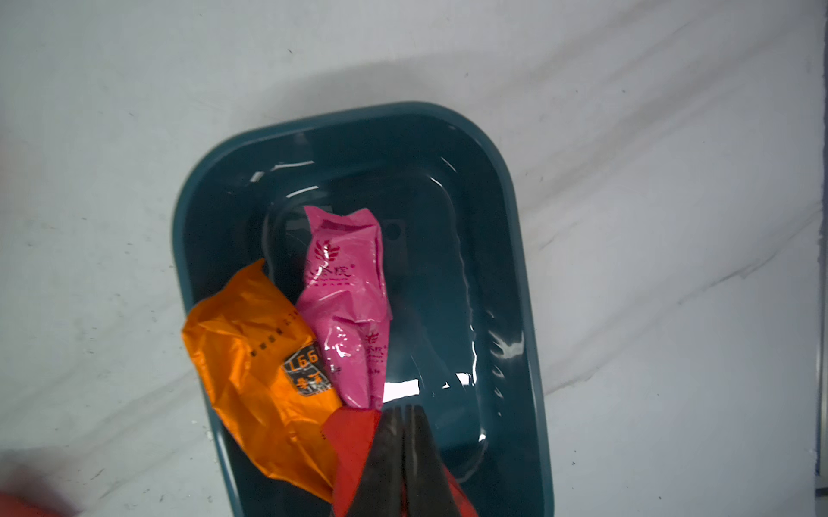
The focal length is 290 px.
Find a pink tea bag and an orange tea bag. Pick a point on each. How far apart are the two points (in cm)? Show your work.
Pink tea bag: at (343, 298), depth ≈ 14.2 cm
Orange tea bag: at (248, 338), depth ≈ 12.8 cm
Gap across the image ≈ 4.1 cm
Depth gap = 14.2 - 12.8 = 1.4 cm
Total distance = √(gap across the image² + depth gap²) = √(4.1² + 1.4²) = 4.3 cm
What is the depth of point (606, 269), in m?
0.21
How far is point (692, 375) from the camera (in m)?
0.21
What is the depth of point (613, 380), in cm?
21.4
